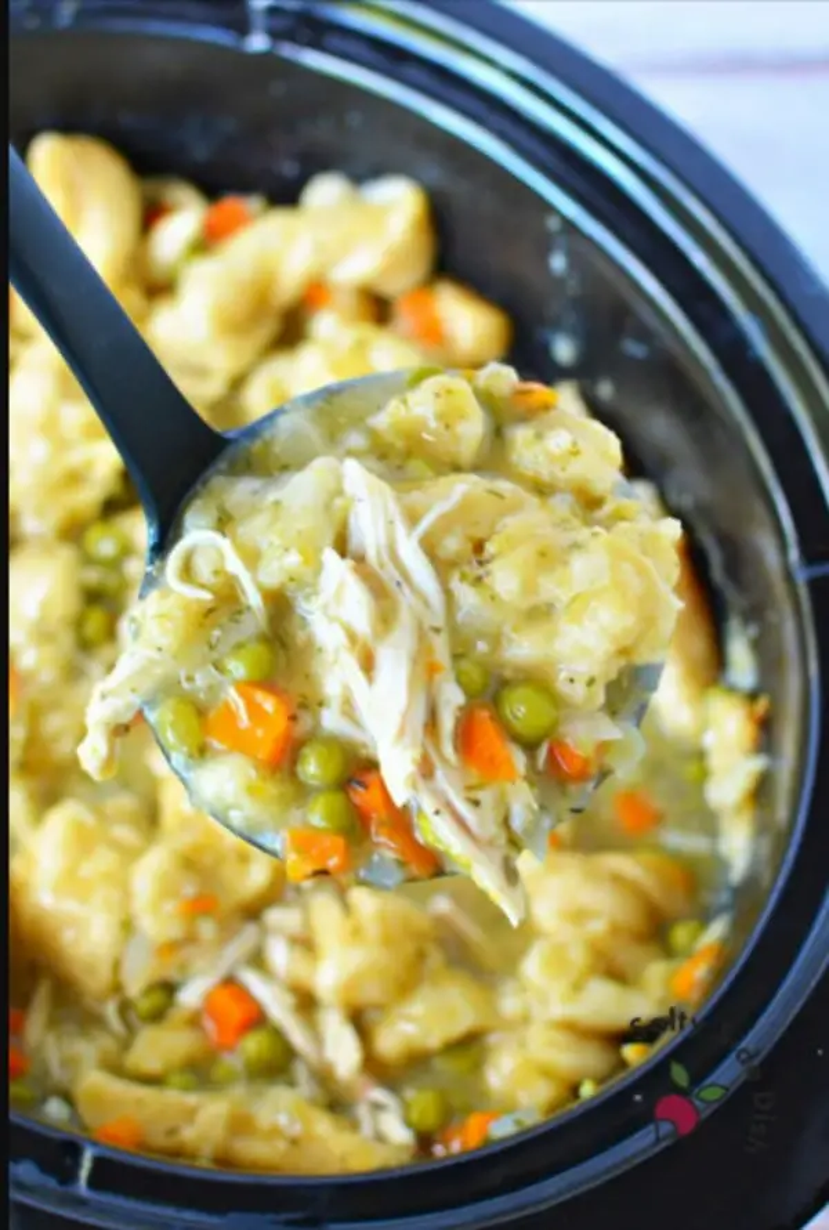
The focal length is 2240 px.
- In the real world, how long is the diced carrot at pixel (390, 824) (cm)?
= 2.0
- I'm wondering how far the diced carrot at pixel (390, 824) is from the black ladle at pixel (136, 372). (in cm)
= 8.4
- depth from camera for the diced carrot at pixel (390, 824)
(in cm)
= 35.5
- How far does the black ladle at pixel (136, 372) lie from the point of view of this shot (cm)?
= 36.6
